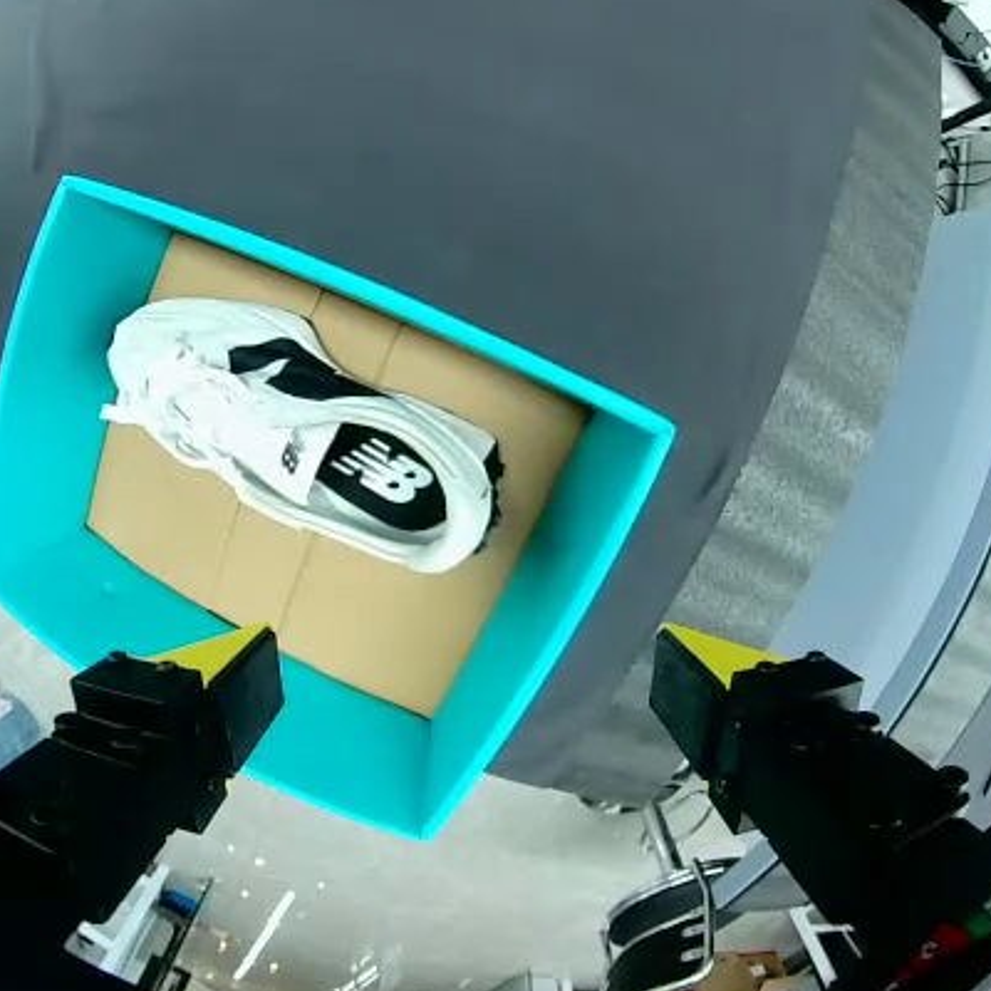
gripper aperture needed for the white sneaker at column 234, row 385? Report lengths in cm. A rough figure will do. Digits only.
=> 9
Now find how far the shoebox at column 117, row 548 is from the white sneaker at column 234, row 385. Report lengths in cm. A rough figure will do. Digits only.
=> 25
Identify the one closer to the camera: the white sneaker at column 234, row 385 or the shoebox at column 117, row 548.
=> white sneaker
